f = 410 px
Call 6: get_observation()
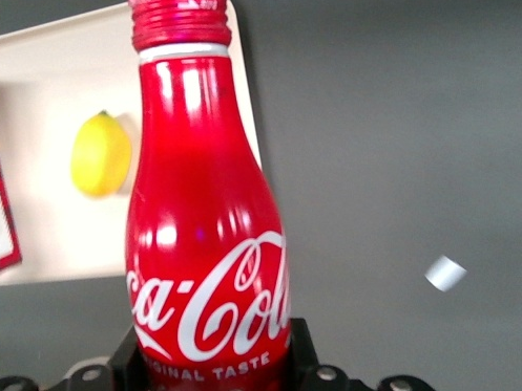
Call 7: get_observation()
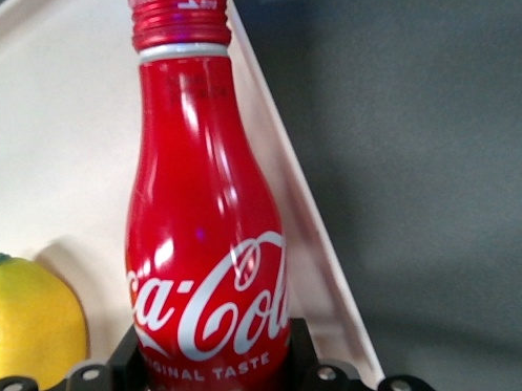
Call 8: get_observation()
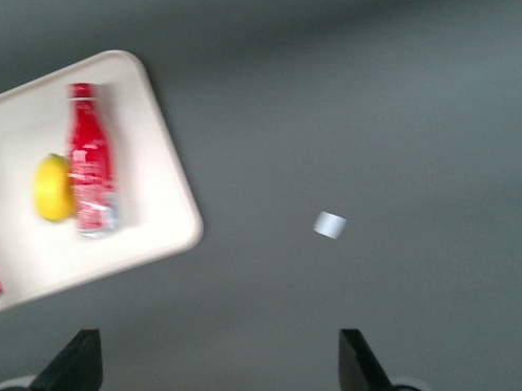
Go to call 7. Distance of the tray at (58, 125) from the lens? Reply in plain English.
7.0 in, roughly.
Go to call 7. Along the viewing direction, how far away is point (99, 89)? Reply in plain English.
Approximately 6.6 in.
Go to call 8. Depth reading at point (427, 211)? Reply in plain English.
About 20.8 in from the camera.
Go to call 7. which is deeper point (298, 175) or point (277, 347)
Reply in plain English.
It's point (298, 175).
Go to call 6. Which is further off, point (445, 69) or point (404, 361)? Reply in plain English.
My answer is point (404, 361).
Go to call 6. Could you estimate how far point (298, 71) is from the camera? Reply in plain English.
14.7 in, roughly.
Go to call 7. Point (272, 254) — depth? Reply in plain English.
About 4.2 in.
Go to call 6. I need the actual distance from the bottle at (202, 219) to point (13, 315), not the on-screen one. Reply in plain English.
They're about 20.0 in apart.
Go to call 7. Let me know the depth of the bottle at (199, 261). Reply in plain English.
3.8 in.
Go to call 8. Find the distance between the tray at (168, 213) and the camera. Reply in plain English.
I'd estimate 20.8 in.
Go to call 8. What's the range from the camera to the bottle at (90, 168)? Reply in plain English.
Around 18.9 in.
